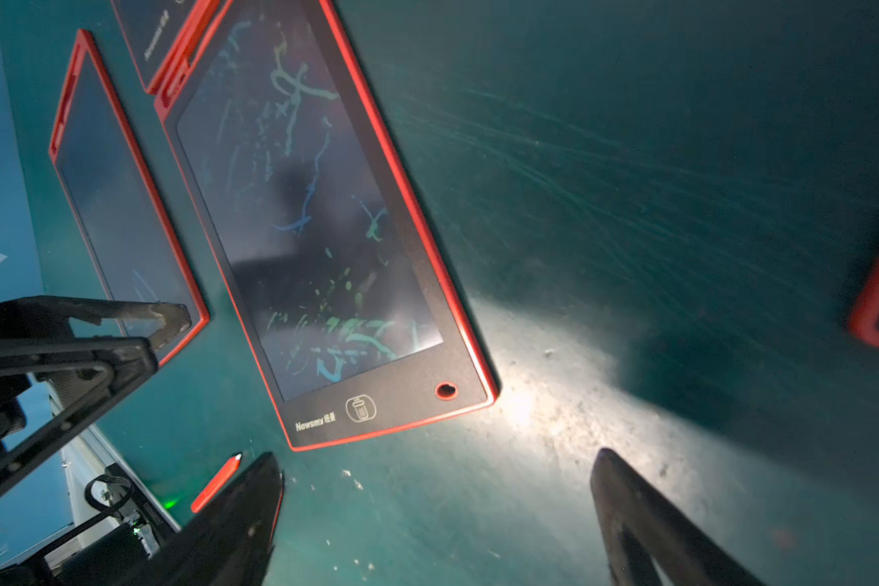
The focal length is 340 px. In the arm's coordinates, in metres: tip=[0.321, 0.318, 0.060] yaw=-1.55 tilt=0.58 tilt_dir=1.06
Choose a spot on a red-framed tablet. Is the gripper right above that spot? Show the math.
Red-framed tablet: at (365, 348)
Going straight down, the gripper lands at: (500, 403)
Error right in the picture: about -0.068 m
Error up in the picture: about 0.009 m
Picture right, in the arm's axes = (cos(yaw), sin(yaw)) = (cos(-1.55), sin(-1.55)) = (0.021, -1.000)
Picture up, in the arm's axes = (-sin(yaw), cos(yaw)) = (1.000, 0.021)
Move = error right * picture right + error up * picture up = -0.068 * (0.021, -1.000) + 0.009 * (1.000, 0.021) = (0.008, 0.068) m
New position = tip + move = (0.321, 0.318) + (0.008, 0.068) = (0.329, 0.386) m
Distance to move = sqrt(0.008^2 + 0.068^2) = 0.068 m
Lined up (within 0.02 m)? 0.068 >= 0.02, so no
